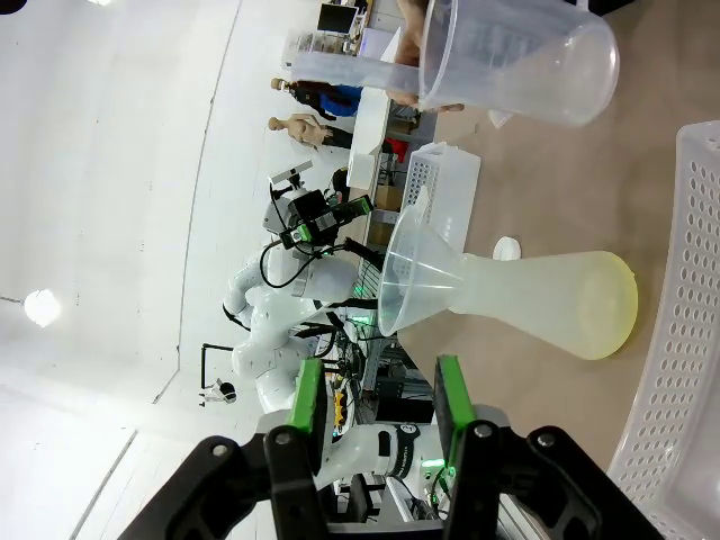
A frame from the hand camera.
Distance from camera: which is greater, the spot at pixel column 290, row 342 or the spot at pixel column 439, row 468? The spot at pixel column 290, row 342.
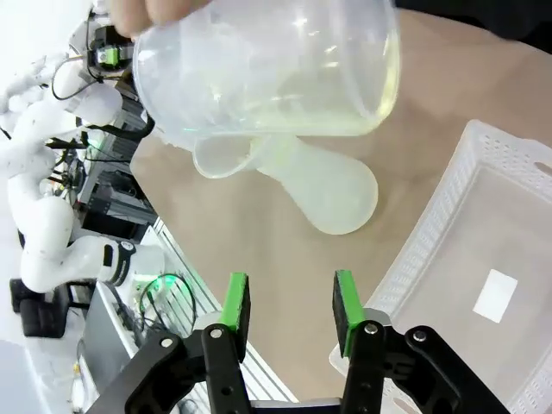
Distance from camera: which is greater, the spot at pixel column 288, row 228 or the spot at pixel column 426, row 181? The spot at pixel column 288, row 228.
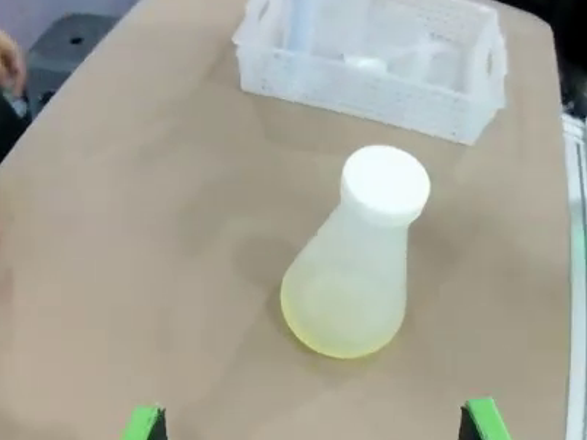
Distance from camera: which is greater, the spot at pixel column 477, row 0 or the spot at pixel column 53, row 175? The spot at pixel column 477, row 0.
